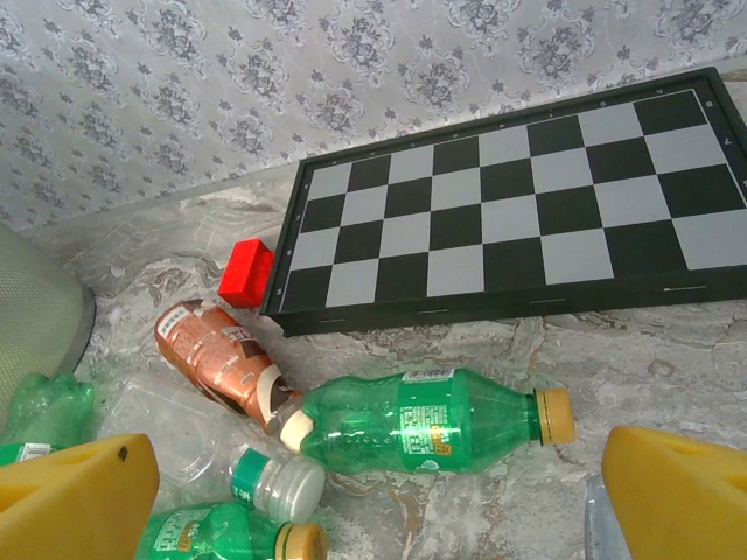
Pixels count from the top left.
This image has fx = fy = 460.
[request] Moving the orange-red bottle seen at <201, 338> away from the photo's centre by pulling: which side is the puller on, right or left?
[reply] left
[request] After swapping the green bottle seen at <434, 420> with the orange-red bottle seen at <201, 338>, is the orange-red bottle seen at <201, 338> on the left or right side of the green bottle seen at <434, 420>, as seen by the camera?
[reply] right
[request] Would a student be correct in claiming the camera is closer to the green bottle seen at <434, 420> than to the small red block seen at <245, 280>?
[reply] yes
